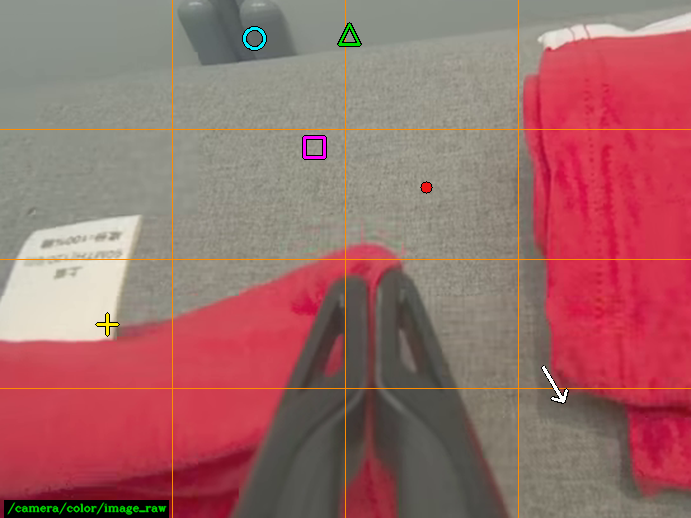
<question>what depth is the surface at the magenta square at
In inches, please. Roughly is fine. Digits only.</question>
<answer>10</answer>
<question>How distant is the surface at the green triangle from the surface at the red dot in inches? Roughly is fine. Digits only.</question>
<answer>16</answer>
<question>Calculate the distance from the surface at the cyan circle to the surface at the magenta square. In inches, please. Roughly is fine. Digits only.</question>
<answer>15</answer>
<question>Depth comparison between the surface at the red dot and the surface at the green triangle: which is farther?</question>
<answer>surface at the green triangle</answer>
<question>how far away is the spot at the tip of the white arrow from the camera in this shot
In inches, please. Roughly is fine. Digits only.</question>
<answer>7</answer>
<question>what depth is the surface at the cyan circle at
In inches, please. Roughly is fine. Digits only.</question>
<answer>23</answer>
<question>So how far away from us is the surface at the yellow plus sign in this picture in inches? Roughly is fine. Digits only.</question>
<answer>8</answer>
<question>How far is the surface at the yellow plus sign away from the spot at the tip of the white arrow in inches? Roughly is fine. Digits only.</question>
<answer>6</answer>
